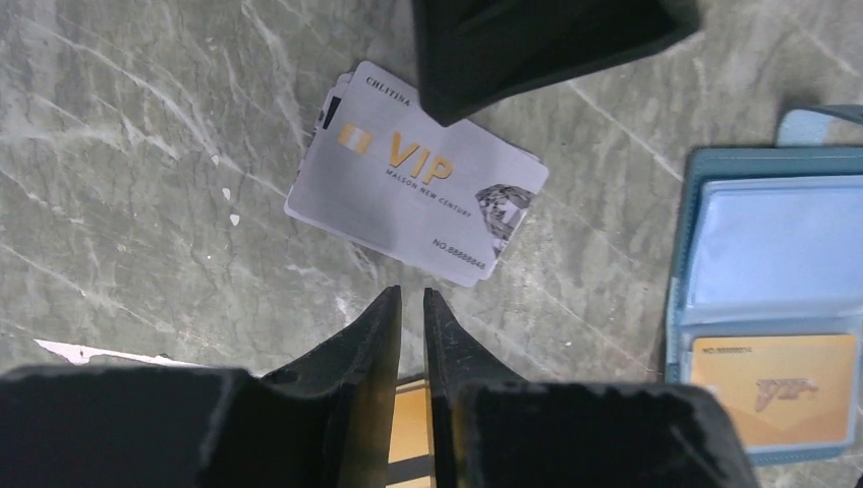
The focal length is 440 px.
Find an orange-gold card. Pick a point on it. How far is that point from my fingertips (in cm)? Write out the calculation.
Where the fingertips would meet: at (412, 298), depth ~ 14.9 cm
Orange-gold card: at (778, 378), depth ~ 20.9 cm
Forward = object depth - fingertip depth = 20.9 - 14.9 = 6.0 cm
Right of the fingertips ~ 17.3 cm
Down from the fingertips ~ 4.6 cm
Straight-line distance = sqrt(forward**2 + right**2 + down**2) = sqrt(6.0**2 + 17.3**2 + 4.6**2) = 18.9 cm
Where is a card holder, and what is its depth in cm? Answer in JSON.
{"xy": [756, 304], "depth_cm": 20.3}
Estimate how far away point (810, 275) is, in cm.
20.0
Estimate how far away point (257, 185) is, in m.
0.174
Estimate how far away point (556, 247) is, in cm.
19.4
